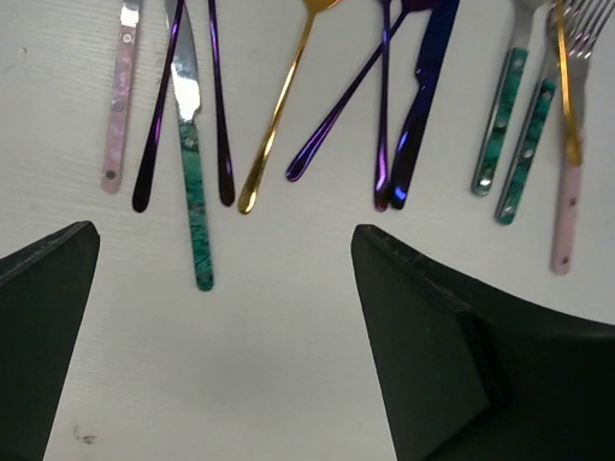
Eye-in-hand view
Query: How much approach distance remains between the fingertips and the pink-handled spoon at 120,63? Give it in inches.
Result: Estimated 7.0in.
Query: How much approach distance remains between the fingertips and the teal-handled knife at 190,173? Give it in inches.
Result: Estimated 4.9in.
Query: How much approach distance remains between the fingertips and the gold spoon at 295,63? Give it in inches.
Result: Estimated 7.7in.
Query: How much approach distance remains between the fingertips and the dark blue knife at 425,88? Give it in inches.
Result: Estimated 7.5in.
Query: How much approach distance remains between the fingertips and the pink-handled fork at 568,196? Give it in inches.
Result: Estimated 5.4in.
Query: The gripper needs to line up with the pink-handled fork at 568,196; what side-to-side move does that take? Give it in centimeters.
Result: Looks like 25.7cm to the right.
